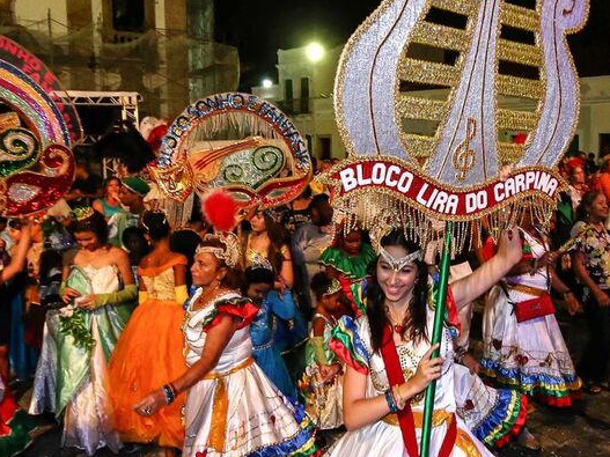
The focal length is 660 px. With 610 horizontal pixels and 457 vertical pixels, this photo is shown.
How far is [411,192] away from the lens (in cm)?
276

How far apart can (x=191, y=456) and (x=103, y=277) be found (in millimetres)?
2151

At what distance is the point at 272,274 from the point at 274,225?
1.11 m

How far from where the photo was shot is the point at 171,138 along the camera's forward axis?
6.31 meters

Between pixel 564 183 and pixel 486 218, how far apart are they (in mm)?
690

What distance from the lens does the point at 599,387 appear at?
6228 millimetres

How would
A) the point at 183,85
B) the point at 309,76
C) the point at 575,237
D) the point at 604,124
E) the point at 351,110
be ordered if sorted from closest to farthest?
1. the point at 351,110
2. the point at 575,237
3. the point at 183,85
4. the point at 604,124
5. the point at 309,76

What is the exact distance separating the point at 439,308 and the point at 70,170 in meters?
3.52

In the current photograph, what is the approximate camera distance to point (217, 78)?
72.9 feet

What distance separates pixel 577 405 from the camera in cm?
593

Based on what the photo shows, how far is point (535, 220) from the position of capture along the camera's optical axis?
3.25 metres

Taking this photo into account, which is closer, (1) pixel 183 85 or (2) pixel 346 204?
(2) pixel 346 204

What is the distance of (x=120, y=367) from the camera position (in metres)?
5.58

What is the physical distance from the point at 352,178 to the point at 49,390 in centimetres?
455

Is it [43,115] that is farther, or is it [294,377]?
[294,377]

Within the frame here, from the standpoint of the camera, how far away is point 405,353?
3071 mm

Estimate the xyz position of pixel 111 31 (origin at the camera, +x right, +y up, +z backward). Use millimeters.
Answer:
(-6224, 6397, -21625)

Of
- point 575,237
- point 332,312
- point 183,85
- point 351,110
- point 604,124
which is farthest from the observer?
point 604,124

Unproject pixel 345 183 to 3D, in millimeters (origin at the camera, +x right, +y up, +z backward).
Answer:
(164, 179, -2585)

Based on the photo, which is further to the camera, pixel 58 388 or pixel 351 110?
pixel 58 388

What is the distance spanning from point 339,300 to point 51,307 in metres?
3.05

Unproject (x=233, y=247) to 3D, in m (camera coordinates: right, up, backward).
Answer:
(-0.47, -0.12, -4.42)

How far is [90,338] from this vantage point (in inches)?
224
